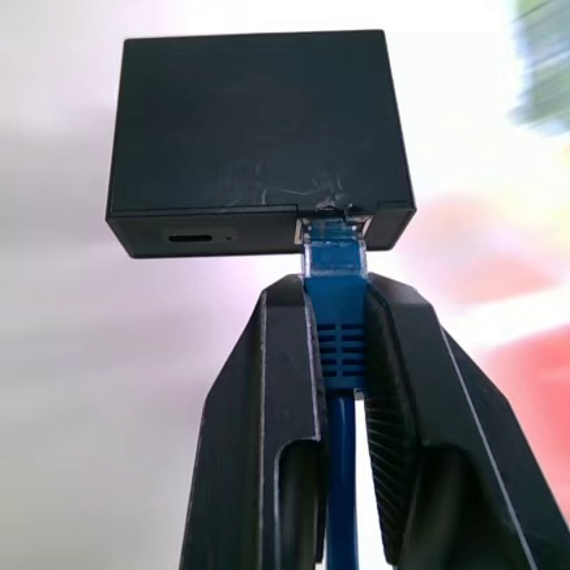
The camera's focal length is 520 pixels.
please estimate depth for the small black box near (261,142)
I'd say 99 mm.
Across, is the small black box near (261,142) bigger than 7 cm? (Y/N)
N.
